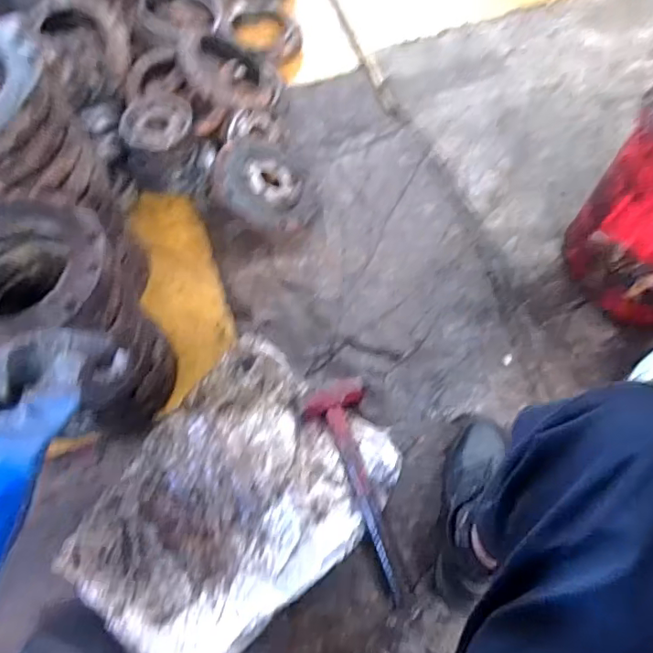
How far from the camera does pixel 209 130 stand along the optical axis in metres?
0.991

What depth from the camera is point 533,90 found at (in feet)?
3.747

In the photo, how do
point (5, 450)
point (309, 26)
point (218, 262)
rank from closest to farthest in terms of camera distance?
point (5, 450) → point (218, 262) → point (309, 26)

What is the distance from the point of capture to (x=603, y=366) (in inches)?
34.42

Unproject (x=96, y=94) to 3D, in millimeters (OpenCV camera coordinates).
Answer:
(-419, -423, 939)

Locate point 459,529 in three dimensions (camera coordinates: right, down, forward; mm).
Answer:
(172, 263, 666)

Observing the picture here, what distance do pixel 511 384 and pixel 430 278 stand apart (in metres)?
0.234

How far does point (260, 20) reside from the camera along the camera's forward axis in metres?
1.212

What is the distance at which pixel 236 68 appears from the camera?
43.60 inches

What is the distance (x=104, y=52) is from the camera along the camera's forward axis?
0.977m

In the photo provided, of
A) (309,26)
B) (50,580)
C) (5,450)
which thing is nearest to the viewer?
(5,450)

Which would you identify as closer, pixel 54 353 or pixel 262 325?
pixel 54 353

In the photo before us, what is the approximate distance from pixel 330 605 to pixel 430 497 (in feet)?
0.687

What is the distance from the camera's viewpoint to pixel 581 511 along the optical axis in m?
0.335

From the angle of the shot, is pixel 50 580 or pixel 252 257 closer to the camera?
pixel 50 580

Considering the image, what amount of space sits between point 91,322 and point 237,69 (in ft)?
2.591

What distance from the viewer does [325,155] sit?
1067 millimetres

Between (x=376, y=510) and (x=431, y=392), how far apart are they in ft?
0.692

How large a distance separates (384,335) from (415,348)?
0.058 m

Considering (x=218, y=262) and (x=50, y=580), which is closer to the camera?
(x=50, y=580)

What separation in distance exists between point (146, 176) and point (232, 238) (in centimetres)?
20.2

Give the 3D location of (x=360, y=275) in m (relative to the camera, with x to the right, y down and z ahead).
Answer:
(0.062, -0.092, 0.936)

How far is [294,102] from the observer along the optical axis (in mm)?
1144
